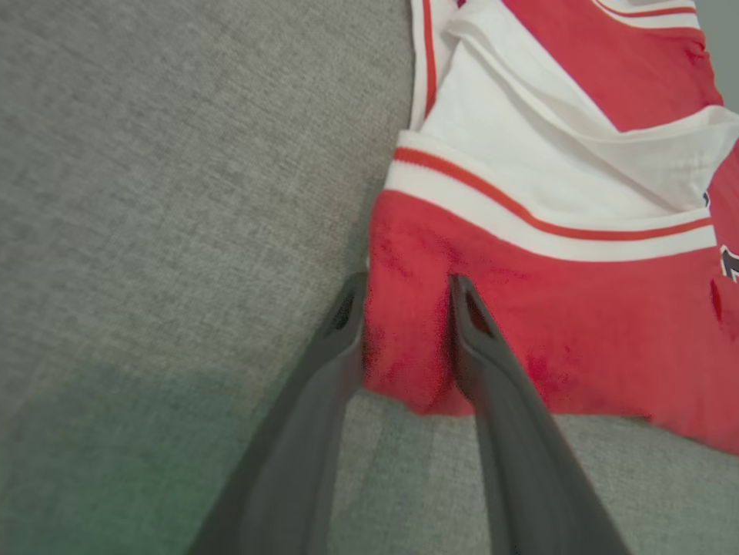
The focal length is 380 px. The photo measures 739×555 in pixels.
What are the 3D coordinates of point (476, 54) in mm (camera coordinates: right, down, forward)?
(38, -78, 126)

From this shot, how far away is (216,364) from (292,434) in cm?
3.0

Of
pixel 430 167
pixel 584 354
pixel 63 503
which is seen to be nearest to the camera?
pixel 63 503

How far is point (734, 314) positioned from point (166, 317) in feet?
0.815

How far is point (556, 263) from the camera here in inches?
4.84

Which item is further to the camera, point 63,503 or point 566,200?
point 566,200

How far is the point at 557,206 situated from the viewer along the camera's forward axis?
0.129m

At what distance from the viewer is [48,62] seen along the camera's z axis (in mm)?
81

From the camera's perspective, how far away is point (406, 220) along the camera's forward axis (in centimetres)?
9.7

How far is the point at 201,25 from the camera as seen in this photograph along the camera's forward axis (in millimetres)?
96

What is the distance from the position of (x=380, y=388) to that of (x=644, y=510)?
0.123 metres

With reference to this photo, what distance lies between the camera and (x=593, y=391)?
0.399ft

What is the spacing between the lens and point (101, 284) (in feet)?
0.261

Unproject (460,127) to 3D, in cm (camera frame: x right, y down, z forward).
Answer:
(3.0, -4.9, 12.0)

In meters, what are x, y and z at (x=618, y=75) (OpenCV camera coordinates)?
(0.125, -0.101, 0.173)

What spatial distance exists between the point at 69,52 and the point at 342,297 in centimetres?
8.2

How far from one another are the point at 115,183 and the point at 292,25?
2.62 inches

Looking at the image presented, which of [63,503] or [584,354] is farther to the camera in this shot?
[584,354]

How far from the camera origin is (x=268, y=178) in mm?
96

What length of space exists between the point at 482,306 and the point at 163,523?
0.272 ft

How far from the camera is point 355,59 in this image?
114mm

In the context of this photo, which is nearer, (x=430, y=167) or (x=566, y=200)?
(x=430, y=167)

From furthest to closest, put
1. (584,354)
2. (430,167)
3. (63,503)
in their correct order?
(584,354) → (430,167) → (63,503)
